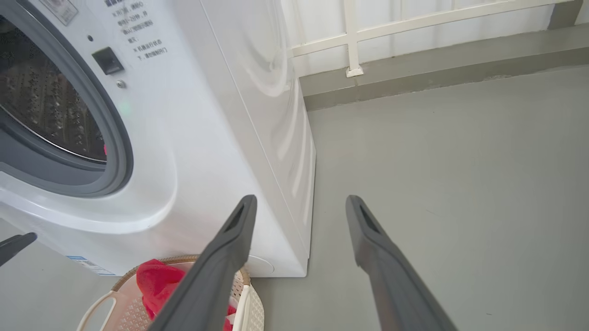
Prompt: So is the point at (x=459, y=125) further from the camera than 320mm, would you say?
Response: Yes

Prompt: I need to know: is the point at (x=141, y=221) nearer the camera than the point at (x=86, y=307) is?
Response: Yes

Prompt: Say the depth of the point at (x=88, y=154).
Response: Roughly 447mm

